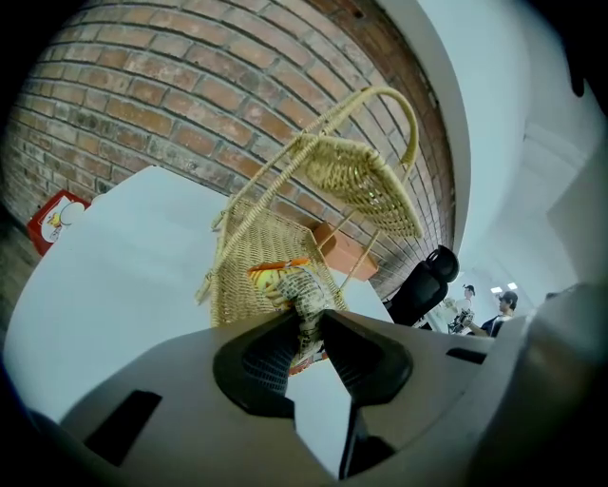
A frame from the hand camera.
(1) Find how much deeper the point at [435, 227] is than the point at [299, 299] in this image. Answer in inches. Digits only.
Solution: 29.4
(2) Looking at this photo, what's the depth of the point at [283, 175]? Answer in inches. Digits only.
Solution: 4.4
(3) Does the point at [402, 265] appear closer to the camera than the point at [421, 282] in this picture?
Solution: no
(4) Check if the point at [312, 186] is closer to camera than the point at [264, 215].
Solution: no
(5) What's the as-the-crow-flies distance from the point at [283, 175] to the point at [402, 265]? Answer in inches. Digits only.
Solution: 50.5
